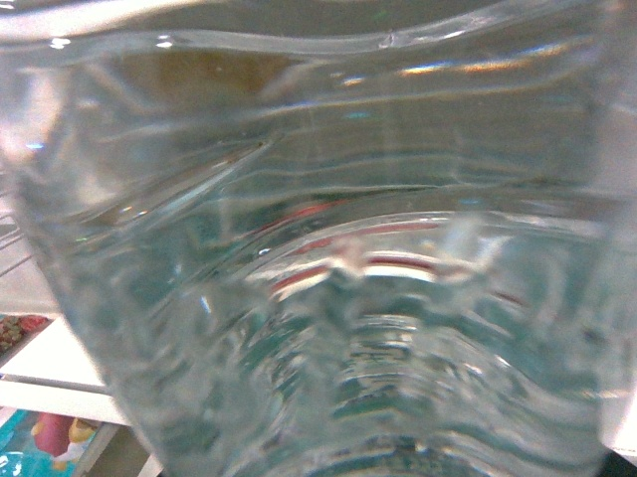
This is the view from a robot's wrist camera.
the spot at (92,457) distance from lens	57 cm
